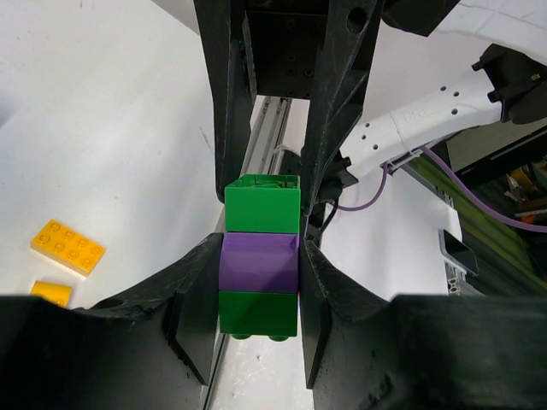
Side to side, the width of the yellow brick at (67, 247) is about 1.4 inches.
The direct distance between the purple brick at (259, 262) and the green brick at (262, 202) works out to 1.0 inches.
Measured end to end, the yellow brick at (67, 247) is approximately 2.4 inches.
Seen from the camera, the green brick at (262, 202) lies at a depth of 5.6 inches.
The yellow brick at (67, 247) and the purple brick at (259, 262) differ in depth, and the closer of them is the purple brick.
